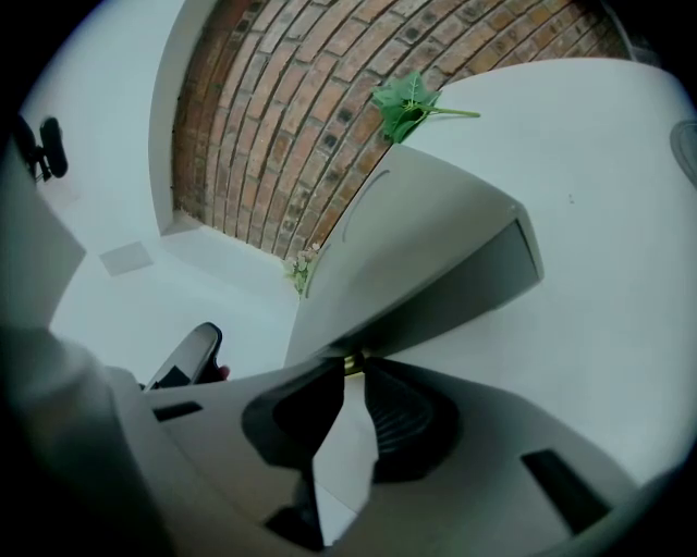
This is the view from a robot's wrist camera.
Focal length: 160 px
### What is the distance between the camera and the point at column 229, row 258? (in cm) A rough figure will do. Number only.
57

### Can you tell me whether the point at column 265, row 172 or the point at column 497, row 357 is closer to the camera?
point at column 497, row 357

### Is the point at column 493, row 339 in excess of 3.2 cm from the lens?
Yes

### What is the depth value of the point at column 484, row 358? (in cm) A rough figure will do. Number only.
6

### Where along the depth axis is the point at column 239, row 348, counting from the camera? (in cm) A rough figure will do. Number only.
53

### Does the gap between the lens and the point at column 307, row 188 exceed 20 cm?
Yes

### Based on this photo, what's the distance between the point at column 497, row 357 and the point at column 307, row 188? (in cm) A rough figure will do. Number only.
56

